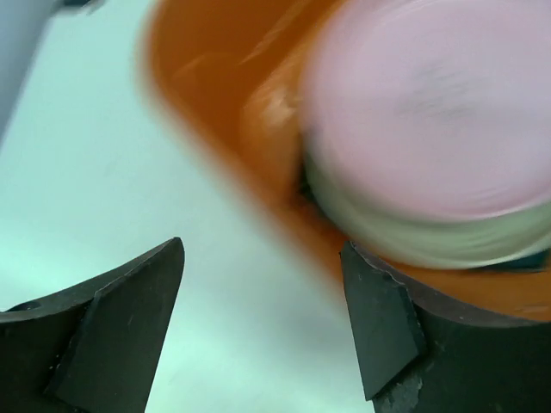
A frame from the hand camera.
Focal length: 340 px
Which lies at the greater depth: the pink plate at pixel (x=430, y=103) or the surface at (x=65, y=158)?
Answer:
the surface at (x=65, y=158)
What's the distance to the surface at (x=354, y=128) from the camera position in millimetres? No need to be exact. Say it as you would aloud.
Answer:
two hundred forty-five millimetres
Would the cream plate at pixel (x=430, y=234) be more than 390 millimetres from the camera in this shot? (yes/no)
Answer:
no
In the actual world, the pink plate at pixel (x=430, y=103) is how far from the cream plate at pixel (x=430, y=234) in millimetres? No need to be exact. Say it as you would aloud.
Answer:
eighty-nine millimetres
